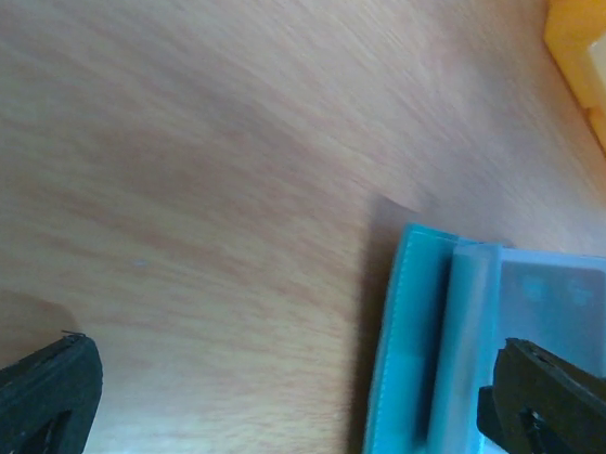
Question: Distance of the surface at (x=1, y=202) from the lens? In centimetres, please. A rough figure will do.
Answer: Approximately 9 cm.

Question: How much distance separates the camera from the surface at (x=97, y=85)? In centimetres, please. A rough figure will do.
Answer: Around 10 cm.

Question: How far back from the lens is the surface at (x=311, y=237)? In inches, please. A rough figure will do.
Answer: Depth: 6 in.

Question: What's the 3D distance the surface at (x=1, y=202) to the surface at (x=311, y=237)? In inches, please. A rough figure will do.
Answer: roughly 4 in

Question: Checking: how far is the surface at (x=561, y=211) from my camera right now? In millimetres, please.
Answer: About 334 mm.

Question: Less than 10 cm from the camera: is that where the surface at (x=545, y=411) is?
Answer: Yes

